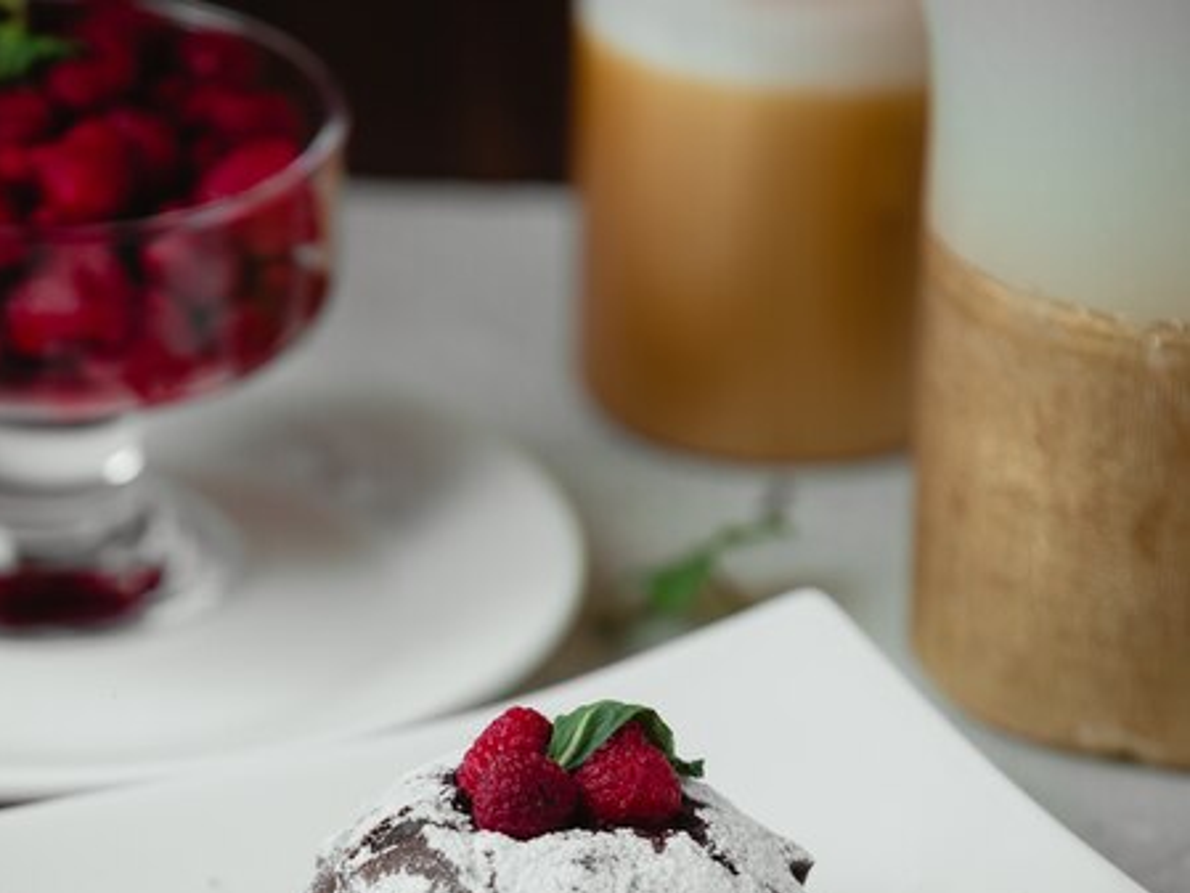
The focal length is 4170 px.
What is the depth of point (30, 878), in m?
0.65
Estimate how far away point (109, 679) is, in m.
0.74
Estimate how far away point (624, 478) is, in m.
0.84
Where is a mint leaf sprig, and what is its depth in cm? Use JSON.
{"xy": [605, 727], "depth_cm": 59.8}
